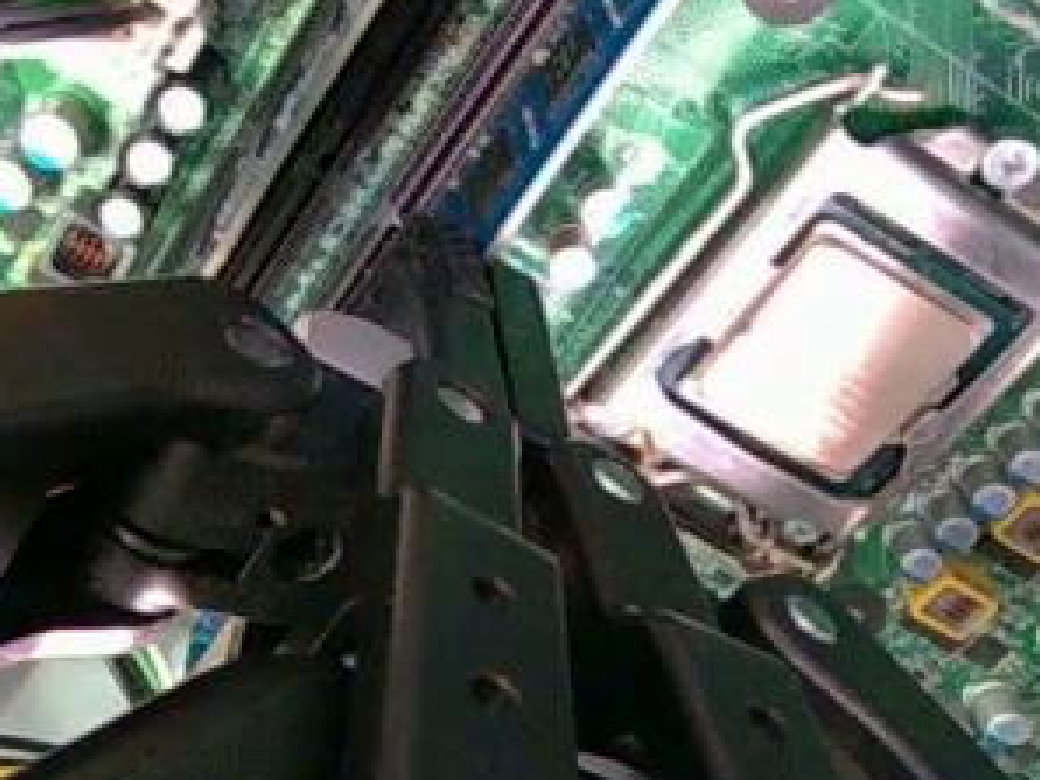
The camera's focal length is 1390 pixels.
i need the depth for the CPU socket located at column 824, row 348
Answer in mm.
192 millimetres.
Tell me if the CPU socket located at column 824, row 348 would slide into a 40 millimetres opening without touching the sides.
No.
